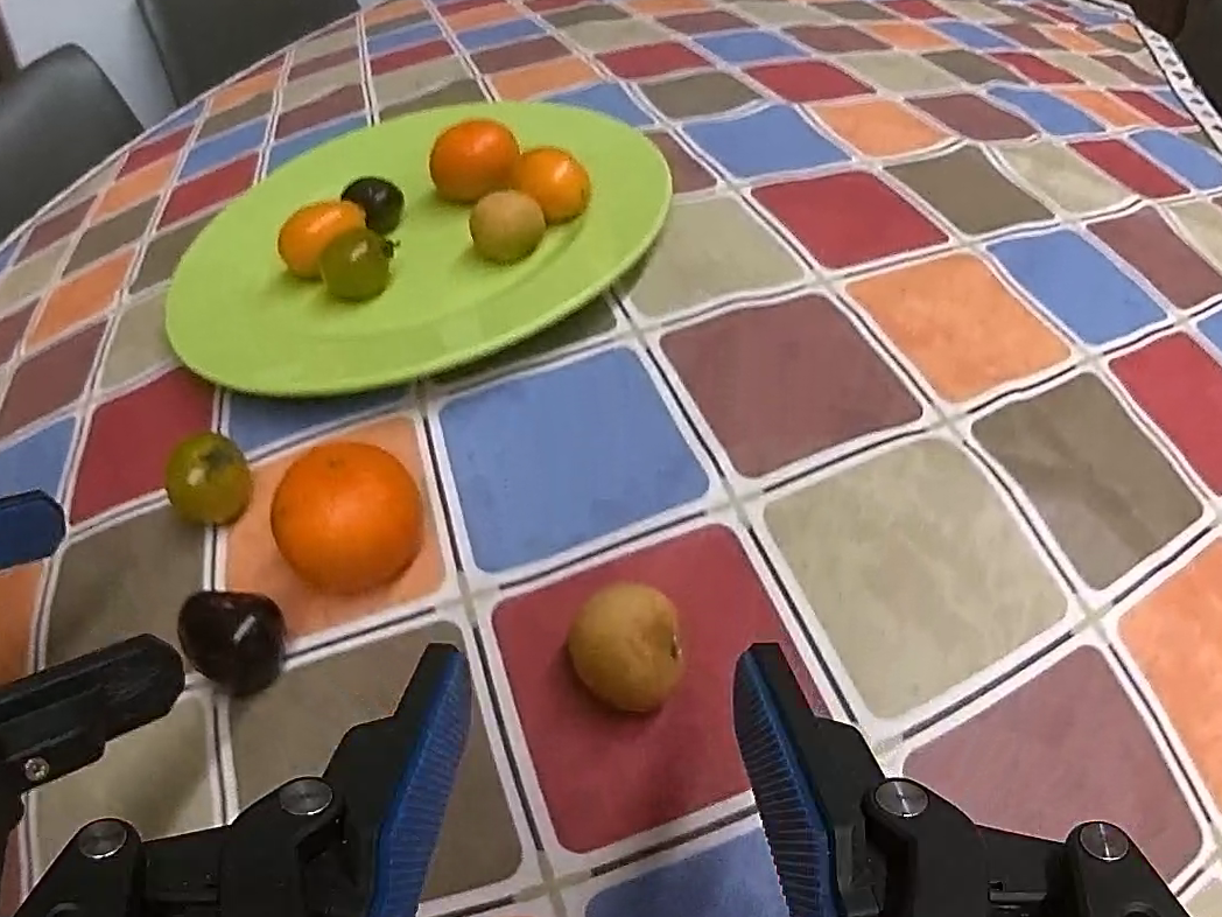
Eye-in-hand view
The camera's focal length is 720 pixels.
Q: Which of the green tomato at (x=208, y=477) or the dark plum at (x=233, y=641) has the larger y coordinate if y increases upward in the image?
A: The green tomato.
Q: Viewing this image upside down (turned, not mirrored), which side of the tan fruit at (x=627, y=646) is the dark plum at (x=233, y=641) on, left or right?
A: Right.
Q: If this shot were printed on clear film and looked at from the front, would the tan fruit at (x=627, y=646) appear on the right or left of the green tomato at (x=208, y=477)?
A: Right.
